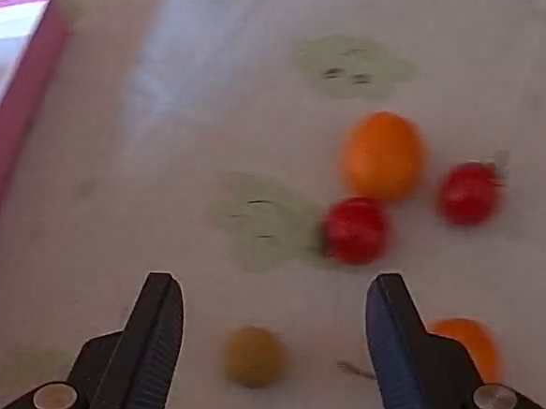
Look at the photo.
Were this image turned on its side clockwise, would the tan round fruit at (256,357) be shown above or below the red cherry tomato at (355,231)? Answer: above
If detections are sorted by top-left-origin y in ascending order, which comes first, the red cherry tomato at (355,231) or the tan round fruit at (256,357)? Answer: the red cherry tomato
Splitting the image down the middle, would the left piece hold less or more of the red cherry tomato at (355,231) than the right piece? Answer: less
